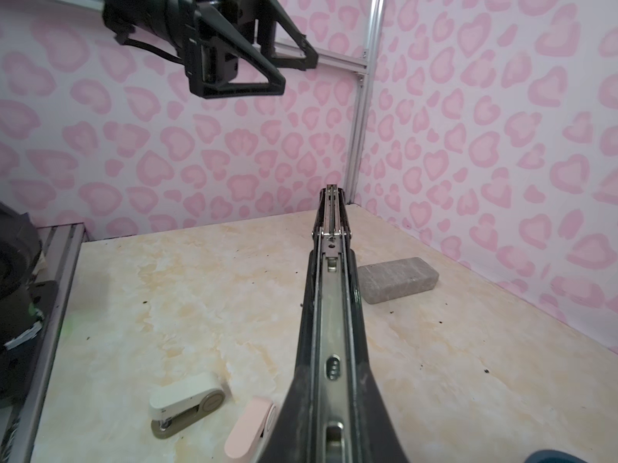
[request] what's the real distance the spot at (86, 188) to the stapler at (250, 431)
(in millimeters) Leave out the unit.
[reply] 601
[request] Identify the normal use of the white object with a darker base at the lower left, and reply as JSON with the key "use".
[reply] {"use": "fastening sheets of paper together with staples"}
[request] What's the camera's distance to the spot at (128, 222) (millimeters)? Leave out the unit.
[reply] 655
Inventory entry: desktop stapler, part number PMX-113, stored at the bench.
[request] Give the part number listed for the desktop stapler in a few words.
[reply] Part number PMX-113
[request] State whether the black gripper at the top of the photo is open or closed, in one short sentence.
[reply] The black gripper at the top is open.
[request] is the stapler at (250, 431) nearer to camera compared to the spot at (87, 387)
[reply] Yes
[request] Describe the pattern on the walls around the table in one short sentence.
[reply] The walls are covered with pink hearts on a paler background.
